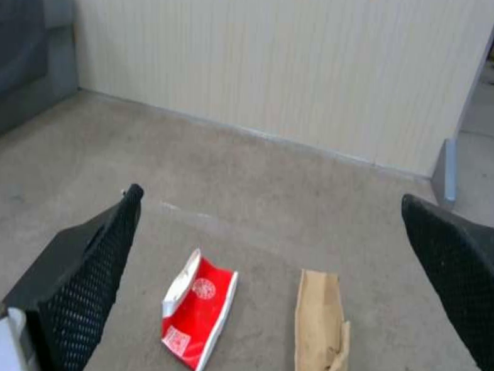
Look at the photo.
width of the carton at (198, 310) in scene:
3.9 in
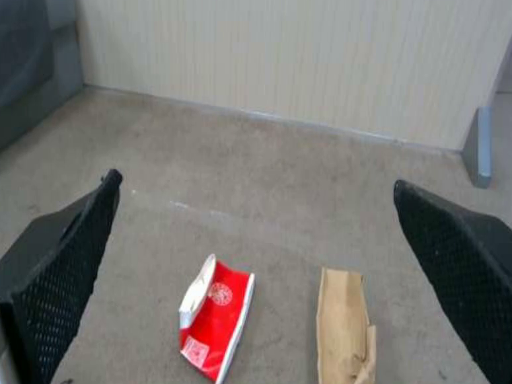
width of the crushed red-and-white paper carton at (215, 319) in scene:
4.1 in
